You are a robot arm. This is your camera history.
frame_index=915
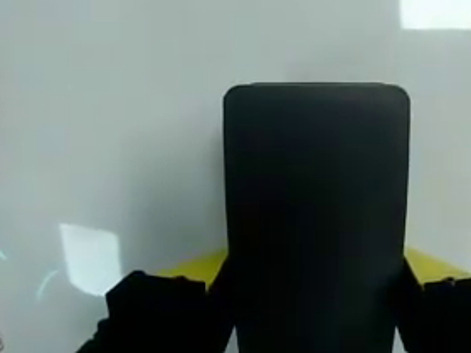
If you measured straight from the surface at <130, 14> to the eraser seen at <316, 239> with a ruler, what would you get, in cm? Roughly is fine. 11 centimeters
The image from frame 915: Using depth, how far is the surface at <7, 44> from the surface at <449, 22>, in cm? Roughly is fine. 21 centimeters
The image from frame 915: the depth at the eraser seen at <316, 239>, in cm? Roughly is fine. 8 centimeters
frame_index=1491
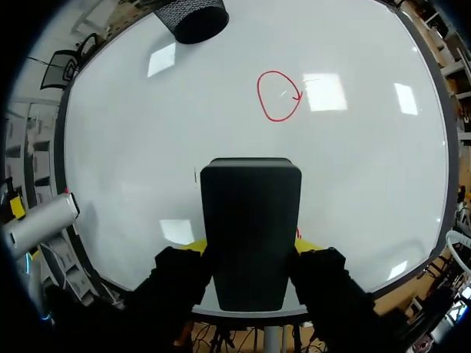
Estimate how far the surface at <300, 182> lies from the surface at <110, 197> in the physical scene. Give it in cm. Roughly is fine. 28 centimeters
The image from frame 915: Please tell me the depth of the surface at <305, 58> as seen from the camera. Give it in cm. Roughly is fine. 12 centimeters
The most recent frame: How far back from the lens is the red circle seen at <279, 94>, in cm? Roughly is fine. 15 centimeters
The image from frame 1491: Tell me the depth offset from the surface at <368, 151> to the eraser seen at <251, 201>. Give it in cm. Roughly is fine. -6 centimeters
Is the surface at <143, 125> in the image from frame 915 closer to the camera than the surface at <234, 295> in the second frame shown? Nope
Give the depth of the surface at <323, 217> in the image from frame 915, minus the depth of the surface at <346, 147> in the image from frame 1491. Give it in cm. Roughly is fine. -6 centimeters
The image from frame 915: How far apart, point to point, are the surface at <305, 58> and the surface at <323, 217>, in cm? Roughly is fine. 6 centimeters
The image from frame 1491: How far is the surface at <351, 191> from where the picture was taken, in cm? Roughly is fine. 15 centimeters
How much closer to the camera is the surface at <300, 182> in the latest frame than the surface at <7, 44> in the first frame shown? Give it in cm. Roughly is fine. 8 centimeters
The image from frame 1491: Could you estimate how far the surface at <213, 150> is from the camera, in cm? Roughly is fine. 17 centimeters
